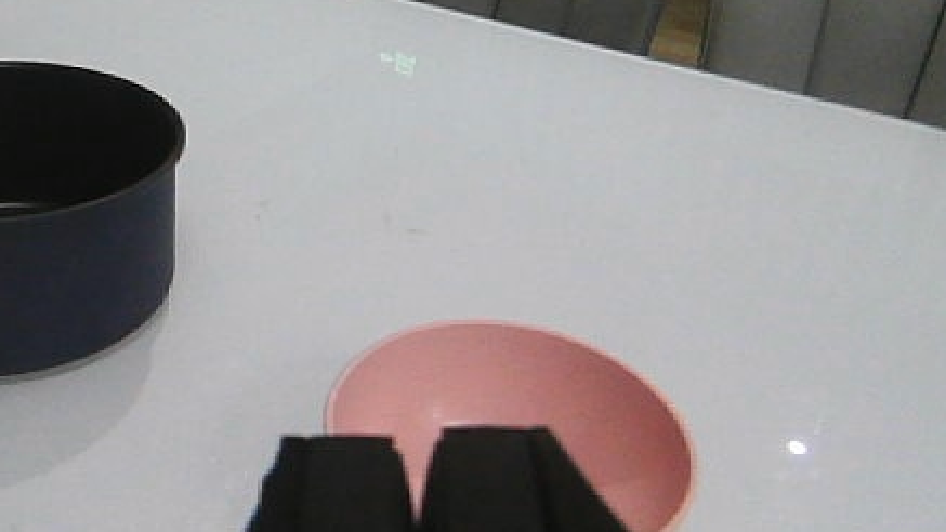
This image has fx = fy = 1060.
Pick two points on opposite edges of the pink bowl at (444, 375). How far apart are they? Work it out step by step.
Real size ≈ 13.5 cm
Edges: (333, 385), (692, 459)
Size in pixels = sqrt((692 - 333)^2 + (459 - 385)^2) = 367 px
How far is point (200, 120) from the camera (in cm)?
73.1
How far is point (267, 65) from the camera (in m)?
0.83
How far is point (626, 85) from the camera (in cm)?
86.5
